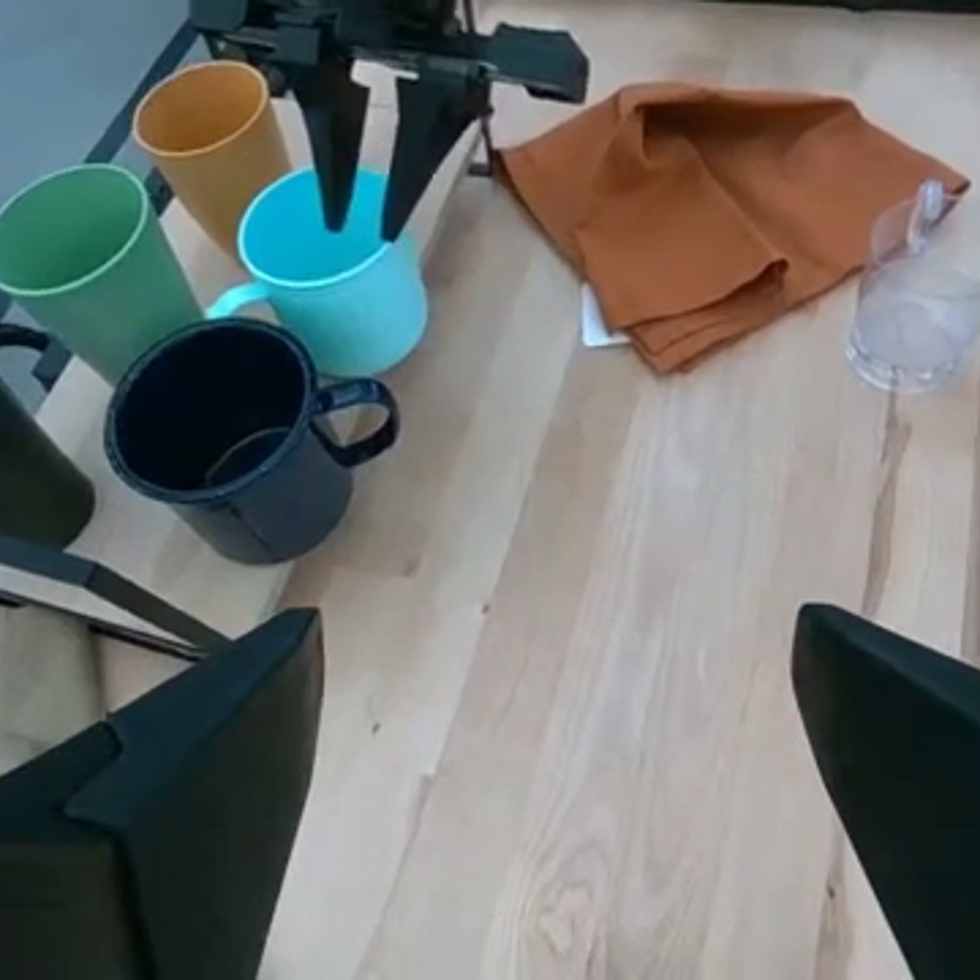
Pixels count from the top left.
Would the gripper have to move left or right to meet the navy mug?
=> left
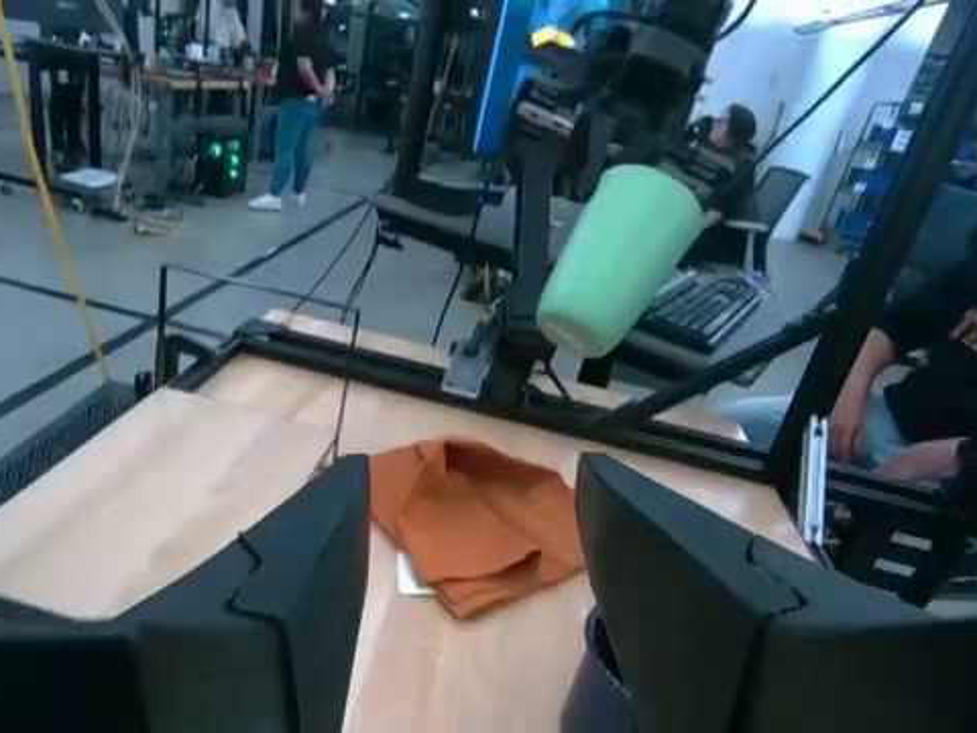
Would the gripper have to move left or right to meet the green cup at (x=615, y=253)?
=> right
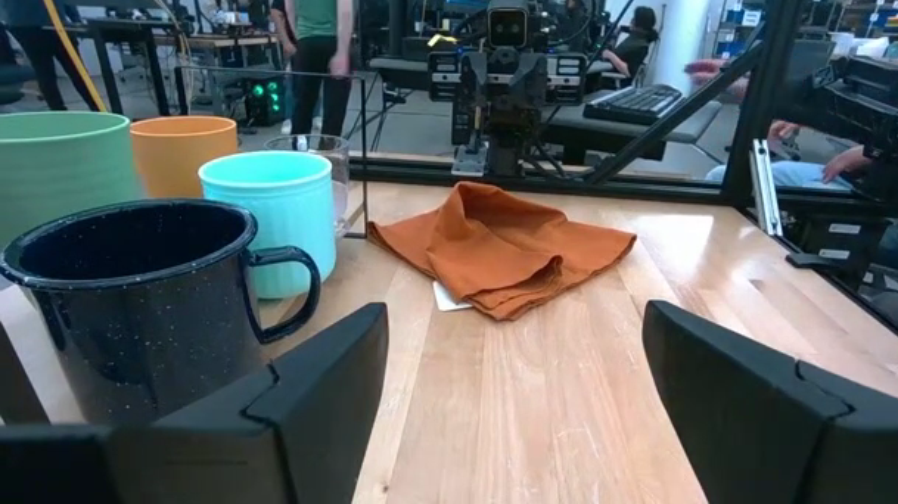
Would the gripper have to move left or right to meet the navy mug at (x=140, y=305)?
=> left
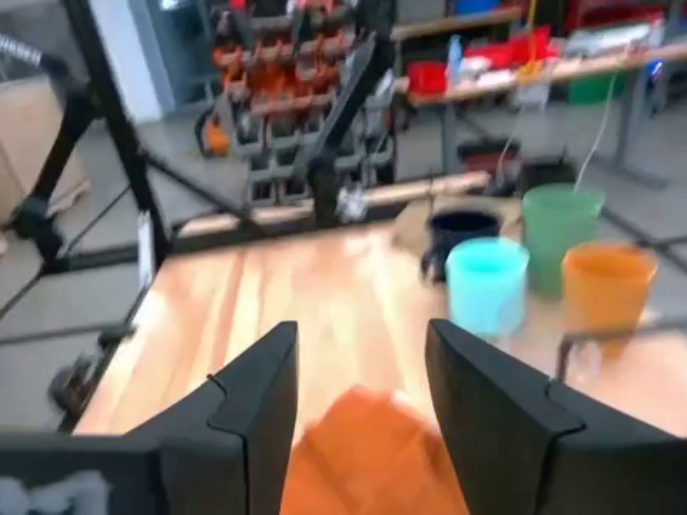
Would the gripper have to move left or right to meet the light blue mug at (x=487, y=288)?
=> right
